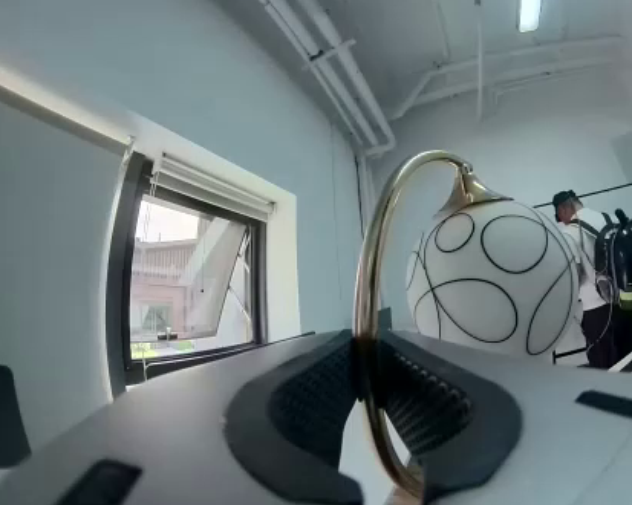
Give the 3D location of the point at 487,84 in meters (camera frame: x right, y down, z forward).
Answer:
(1.754, -1.756, 1.612)

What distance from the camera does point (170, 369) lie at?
2.012 feet

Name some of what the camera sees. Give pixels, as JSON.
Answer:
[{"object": "globe", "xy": [493, 282]}, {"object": "person", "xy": [576, 271]}]

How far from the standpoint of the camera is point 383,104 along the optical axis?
2147 mm

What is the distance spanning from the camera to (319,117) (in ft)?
5.72

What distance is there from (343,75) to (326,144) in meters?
0.60

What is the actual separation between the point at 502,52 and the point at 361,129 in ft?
5.86

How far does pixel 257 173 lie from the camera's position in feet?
3.63

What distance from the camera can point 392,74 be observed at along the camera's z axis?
6.600ft

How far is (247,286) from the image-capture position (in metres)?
1.40

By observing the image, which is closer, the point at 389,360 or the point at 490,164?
the point at 389,360

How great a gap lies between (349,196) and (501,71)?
2.28 metres

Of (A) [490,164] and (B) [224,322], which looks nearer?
(B) [224,322]

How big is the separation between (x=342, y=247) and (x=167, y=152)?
4.273 ft

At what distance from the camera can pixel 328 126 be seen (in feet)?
6.12

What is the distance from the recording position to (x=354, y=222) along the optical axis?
81.57 inches

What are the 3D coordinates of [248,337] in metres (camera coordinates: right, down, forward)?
(-0.399, 0.498, 1.352)
